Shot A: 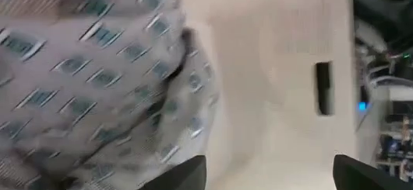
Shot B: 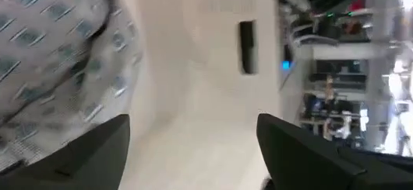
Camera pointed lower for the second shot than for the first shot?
yes
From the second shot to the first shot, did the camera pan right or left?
left
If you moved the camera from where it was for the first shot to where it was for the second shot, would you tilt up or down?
down
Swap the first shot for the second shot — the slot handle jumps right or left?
left
